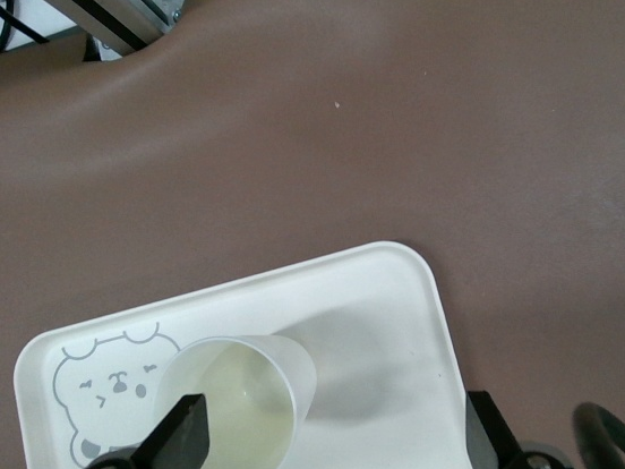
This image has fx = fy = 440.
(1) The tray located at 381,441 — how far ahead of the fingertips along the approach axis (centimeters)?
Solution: Roughly 11.3 cm ahead of the tips.
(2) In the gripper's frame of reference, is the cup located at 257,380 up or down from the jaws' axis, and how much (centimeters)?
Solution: It's 5.0 cm down.
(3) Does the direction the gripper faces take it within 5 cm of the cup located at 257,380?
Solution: No.
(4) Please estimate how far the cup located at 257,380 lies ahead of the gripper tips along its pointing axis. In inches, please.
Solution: Approximately 5.0 in.
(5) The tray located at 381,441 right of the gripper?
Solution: Yes.
